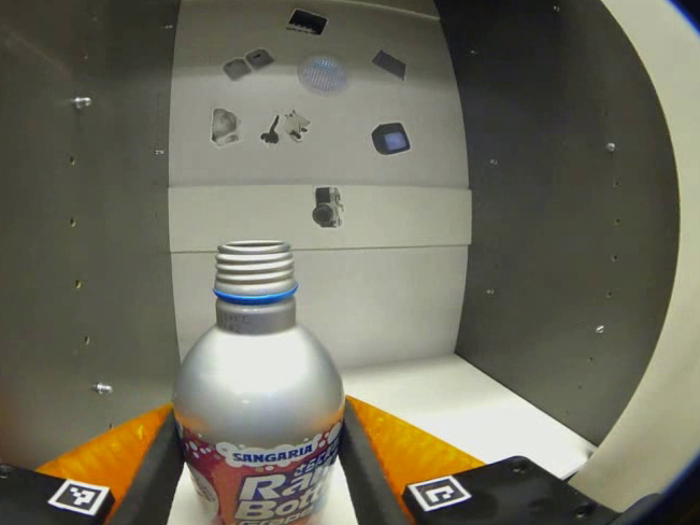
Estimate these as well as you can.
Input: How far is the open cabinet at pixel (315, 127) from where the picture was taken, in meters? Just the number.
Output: 0.352
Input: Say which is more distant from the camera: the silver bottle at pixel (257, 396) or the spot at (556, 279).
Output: spot at (556, 279)
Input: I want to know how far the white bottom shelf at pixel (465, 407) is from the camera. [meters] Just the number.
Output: 0.303
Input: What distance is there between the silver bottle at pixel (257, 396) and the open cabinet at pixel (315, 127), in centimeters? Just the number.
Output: 33.6
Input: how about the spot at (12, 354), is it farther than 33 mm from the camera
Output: yes
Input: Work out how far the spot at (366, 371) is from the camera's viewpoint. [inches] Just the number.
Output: 15.6
